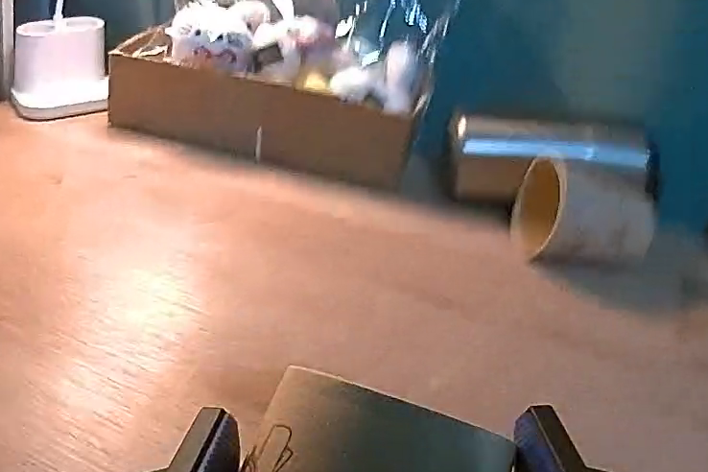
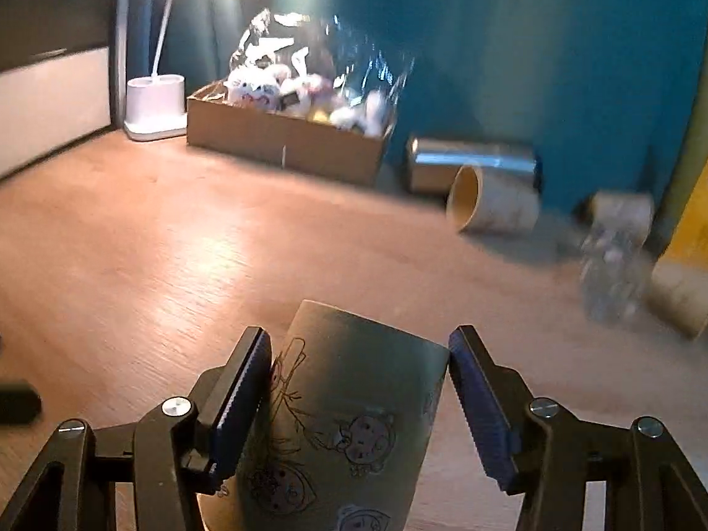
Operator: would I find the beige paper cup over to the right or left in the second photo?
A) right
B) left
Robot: A)
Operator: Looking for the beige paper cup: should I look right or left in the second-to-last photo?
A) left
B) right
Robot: B)
